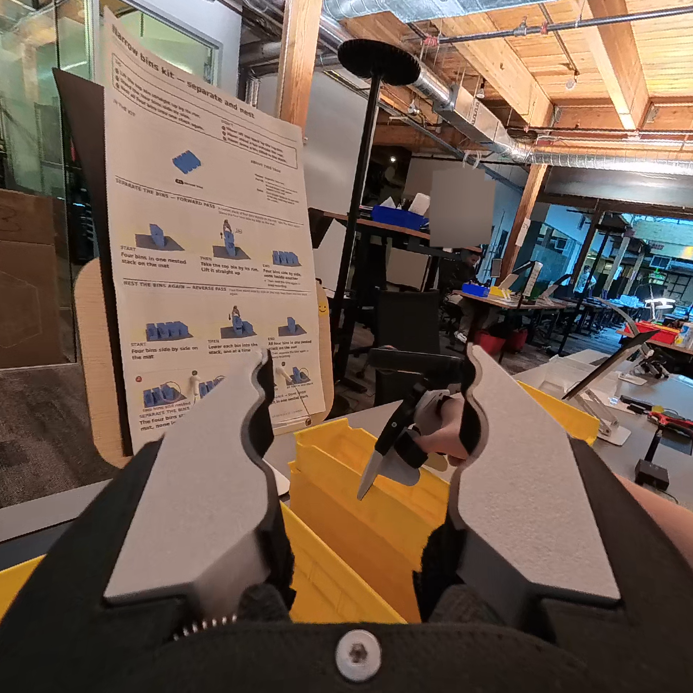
**Question:** Give me the depth of pixel (622, 633). Give it in metres. Reply in plain English.
**Answer:** Approximately 0.05 m.

**Question:** Give me the depth of the instruction sheet at (206, 244). Give it in metres. Reply in plain English.
**Answer:** Approximately 0.51 m.

**Question:** Give me the depth of pixel (380, 637). Give it in metres. Reply in plain English.
**Answer:** Approximately 0.05 m.

**Question:** Give me the depth of pixel (340, 306). Give it in metres. Reply in plain English.
**Answer:** Approximately 2.43 m.

**Question:** Give me the depth of pixel (63, 328). Give it in metres. Reply in plain English.
**Answer:** Approximately 2.50 m.

**Question:** Give me the depth of pixel (22, 81). Give it in metres. Reply in plain English.
**Answer:** Approximately 3.68 m.

